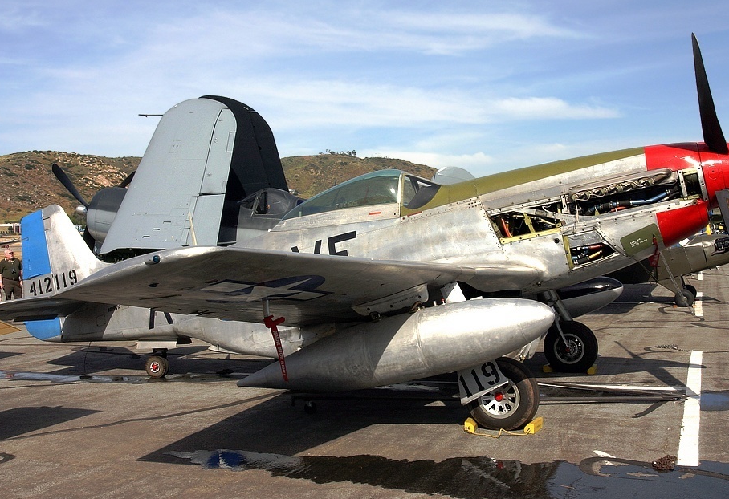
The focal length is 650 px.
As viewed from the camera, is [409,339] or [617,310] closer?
[409,339]

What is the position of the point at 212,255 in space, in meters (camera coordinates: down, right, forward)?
(0.04, -0.91, 3.94)

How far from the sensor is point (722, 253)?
1333 cm

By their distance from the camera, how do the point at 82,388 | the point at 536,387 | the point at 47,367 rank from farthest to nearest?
the point at 47,367, the point at 82,388, the point at 536,387

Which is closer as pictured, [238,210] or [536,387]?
[536,387]

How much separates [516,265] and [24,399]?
615 centimetres

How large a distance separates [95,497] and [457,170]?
305 inches

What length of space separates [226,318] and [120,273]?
86.6 inches

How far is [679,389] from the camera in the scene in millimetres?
7237

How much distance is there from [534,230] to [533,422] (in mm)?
1874

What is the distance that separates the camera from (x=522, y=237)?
21.4ft

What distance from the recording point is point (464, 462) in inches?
201

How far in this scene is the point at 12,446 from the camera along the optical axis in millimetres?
6083

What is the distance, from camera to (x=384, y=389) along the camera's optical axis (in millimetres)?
7963

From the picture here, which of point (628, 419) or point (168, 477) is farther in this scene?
point (628, 419)

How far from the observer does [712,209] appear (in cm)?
646

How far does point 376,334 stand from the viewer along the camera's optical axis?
5.92 m

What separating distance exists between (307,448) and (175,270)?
2.46 meters

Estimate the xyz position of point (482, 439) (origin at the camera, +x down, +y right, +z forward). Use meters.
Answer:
(1.69, 1.06, 5.80)

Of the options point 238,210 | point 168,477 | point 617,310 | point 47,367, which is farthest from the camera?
point 617,310

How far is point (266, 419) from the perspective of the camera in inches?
272

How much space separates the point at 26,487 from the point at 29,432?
6.23 ft

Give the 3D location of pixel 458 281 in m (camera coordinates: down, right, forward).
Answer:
(0.31, 0.91, 6.24)
